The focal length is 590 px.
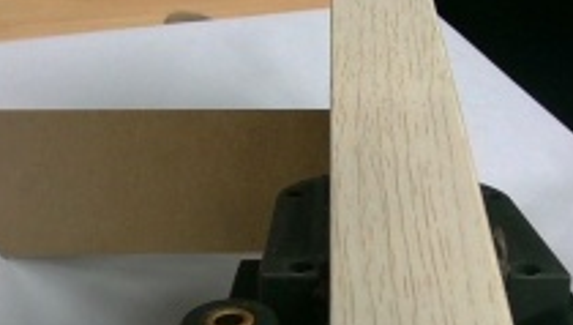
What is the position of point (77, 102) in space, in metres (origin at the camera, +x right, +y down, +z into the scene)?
(-0.114, -0.032, 0.338)

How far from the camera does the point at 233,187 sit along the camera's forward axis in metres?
0.242

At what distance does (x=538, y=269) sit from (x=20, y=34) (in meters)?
0.384

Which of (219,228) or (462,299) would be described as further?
(219,228)

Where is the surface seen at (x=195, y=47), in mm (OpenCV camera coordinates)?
(-61, -77, 413)

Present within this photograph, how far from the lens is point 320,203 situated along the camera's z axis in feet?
0.333

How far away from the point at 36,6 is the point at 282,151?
258 millimetres

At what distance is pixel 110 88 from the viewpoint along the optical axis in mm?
354

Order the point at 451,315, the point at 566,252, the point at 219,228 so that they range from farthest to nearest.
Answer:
the point at 566,252, the point at 219,228, the point at 451,315

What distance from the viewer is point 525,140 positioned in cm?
47.6

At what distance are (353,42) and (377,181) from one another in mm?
41

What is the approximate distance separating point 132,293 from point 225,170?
0.072 m

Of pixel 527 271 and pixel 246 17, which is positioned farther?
pixel 246 17

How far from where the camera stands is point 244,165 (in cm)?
24.3

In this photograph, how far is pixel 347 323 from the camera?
0.211ft

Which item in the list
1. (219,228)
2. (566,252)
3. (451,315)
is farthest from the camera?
(566,252)

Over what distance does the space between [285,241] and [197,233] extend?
0.512 feet

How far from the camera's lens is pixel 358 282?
0.068m

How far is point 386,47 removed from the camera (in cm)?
11.1

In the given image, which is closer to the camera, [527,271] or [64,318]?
[527,271]

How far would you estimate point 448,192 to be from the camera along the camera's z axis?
0.260 ft

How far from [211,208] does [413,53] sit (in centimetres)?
14.8

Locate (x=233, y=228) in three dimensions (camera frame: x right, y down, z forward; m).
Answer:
(-0.021, 0.027, 0.239)
